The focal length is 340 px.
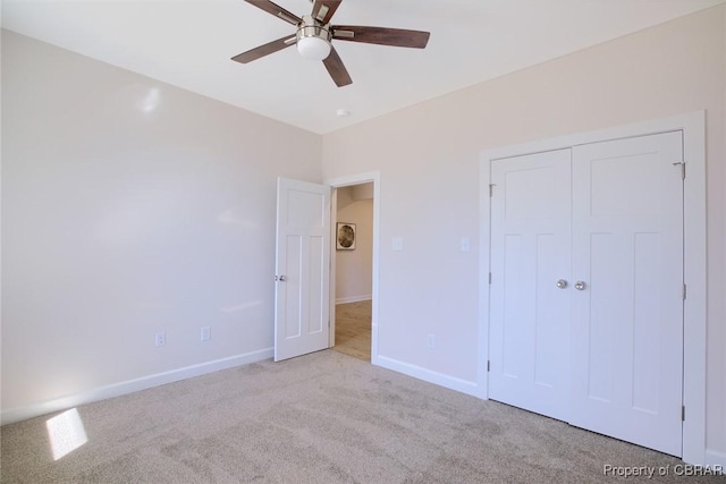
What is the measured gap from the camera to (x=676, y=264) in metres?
2.01

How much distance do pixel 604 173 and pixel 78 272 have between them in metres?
3.85

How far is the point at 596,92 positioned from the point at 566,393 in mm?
2119

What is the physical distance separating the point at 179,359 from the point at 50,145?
1983 millimetres

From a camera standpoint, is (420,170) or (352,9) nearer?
(352,9)

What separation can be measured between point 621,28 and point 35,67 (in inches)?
156

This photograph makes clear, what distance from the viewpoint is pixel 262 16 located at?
2076 millimetres

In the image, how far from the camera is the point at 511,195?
2.68 meters

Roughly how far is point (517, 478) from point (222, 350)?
9.00 feet

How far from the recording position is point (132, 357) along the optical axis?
281 cm

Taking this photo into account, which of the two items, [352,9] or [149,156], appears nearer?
[352,9]

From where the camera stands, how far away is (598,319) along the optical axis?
7.48 feet

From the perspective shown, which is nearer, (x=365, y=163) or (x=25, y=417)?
(x=25, y=417)

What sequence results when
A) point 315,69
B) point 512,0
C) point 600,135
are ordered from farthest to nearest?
point 315,69, point 600,135, point 512,0

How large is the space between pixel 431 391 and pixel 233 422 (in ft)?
5.25

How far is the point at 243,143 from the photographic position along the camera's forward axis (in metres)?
3.54

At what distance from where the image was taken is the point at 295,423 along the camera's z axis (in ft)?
7.68

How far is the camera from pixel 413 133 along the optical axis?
10.9 feet

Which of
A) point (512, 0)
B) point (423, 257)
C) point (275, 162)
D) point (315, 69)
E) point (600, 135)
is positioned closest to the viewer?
point (512, 0)

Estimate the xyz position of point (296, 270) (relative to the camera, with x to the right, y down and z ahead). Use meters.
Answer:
(-0.74, 0.32, 3.75)

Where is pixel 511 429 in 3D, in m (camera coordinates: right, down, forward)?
(1.02, 1.29, 2.31)

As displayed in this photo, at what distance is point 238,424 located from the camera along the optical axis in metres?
2.32

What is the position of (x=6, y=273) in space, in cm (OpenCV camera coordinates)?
(-240, 21, 226)
